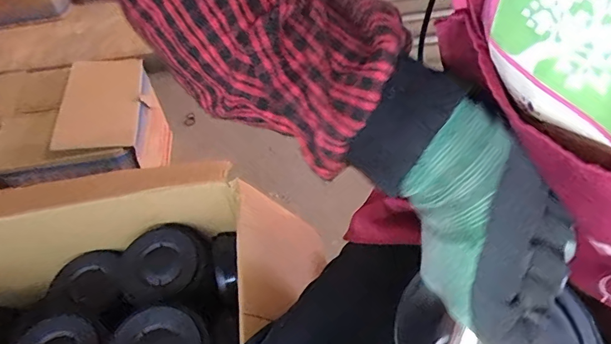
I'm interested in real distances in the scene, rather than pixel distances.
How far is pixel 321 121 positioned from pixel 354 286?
242 millimetres

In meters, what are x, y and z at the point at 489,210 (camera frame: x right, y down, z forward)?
(0.080, 0.017, 0.193)

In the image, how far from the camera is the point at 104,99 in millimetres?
1394

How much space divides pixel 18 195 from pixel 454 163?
2.843ft

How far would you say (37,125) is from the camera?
137.5cm

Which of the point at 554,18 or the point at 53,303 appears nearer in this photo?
the point at 554,18

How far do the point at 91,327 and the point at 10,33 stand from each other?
2.273m

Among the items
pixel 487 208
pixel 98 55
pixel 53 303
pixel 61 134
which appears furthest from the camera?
pixel 98 55

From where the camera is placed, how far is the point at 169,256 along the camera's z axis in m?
0.653

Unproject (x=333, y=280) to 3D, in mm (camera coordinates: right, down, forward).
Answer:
(26, 104, 424)

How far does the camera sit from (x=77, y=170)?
1.342 m

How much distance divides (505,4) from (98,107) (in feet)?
4.620

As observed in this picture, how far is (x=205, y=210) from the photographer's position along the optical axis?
0.696 metres

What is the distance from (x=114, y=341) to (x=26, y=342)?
118 mm

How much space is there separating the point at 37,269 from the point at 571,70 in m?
0.811

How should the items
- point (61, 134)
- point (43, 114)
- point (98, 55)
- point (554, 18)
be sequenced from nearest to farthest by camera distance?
1. point (554, 18)
2. point (61, 134)
3. point (43, 114)
4. point (98, 55)

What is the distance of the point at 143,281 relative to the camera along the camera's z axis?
0.633m

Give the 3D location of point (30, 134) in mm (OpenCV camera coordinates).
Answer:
(-842, -115, 1360)

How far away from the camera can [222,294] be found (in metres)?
0.684

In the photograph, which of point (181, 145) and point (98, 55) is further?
point (98, 55)

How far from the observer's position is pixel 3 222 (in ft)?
2.176

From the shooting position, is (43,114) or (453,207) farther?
(43,114)

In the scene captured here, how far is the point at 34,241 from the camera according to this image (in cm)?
69.4
